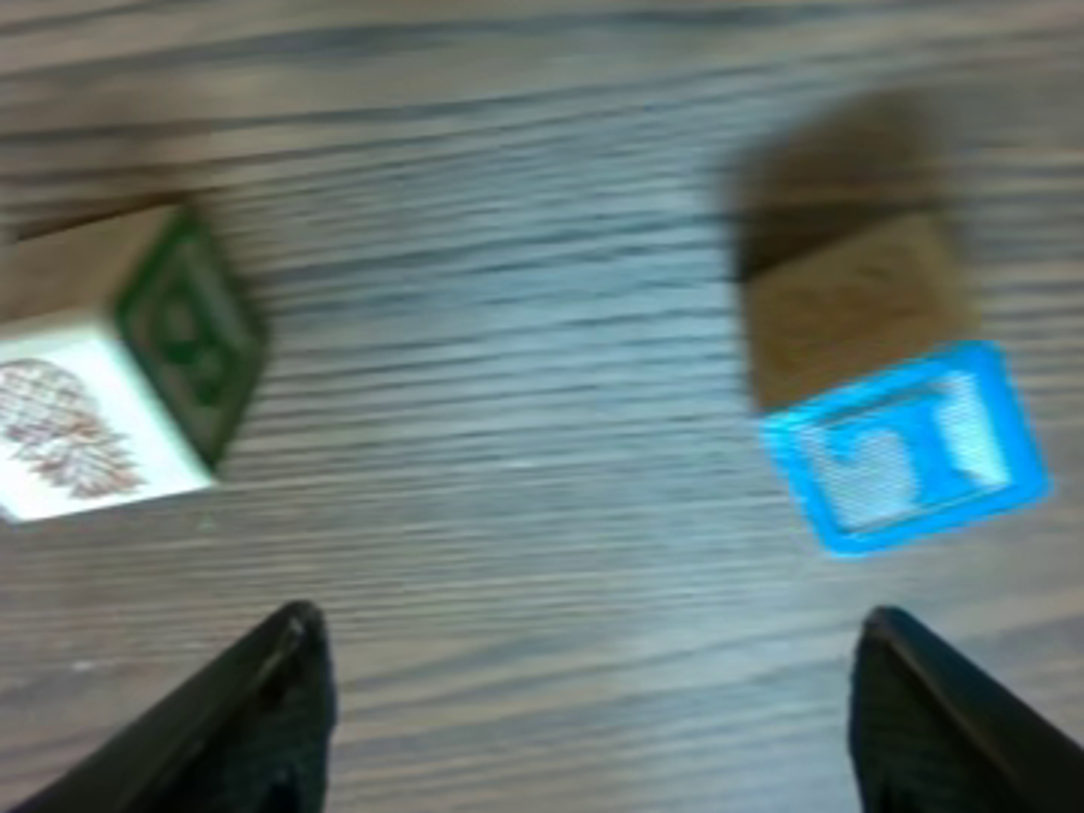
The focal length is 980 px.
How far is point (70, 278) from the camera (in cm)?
12.6
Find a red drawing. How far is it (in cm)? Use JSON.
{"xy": [31, 398], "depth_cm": 12.0}
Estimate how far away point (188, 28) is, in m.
0.125
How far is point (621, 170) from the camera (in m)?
0.136
